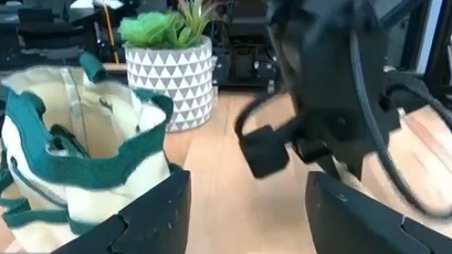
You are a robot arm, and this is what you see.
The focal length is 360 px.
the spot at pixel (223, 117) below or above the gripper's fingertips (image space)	Above
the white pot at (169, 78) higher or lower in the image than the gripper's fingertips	Higher
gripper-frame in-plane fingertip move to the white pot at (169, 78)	Left: 7.6 centimeters and down: 5.9 centimeters
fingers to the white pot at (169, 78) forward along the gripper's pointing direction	40.8 centimeters
